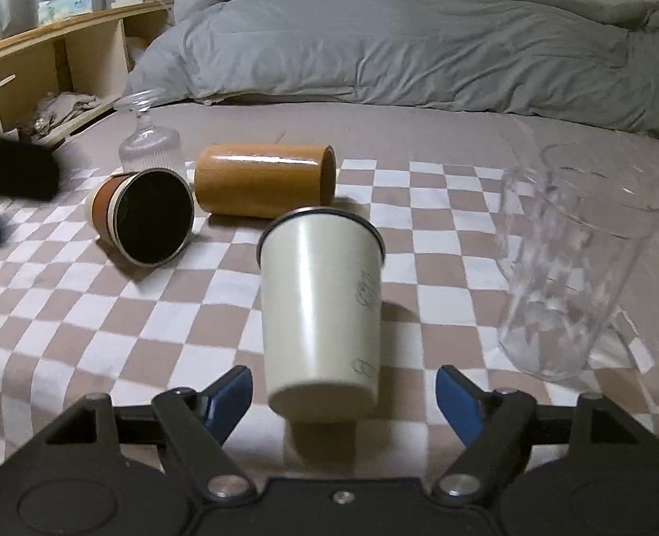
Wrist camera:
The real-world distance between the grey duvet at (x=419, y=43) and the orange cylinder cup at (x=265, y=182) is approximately 79.7 cm.
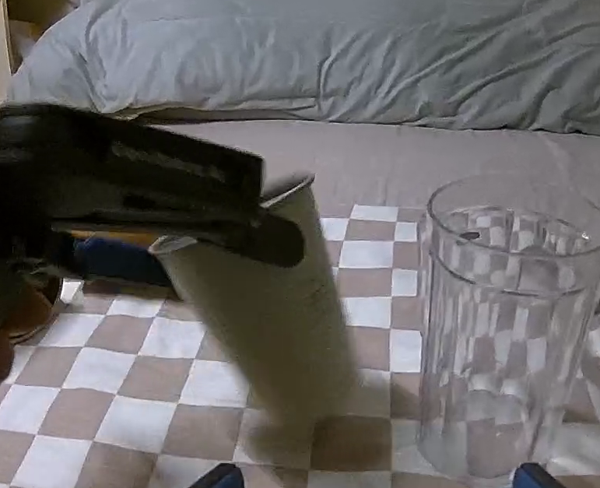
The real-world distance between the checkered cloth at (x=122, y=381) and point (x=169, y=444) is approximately 6.4 cm.
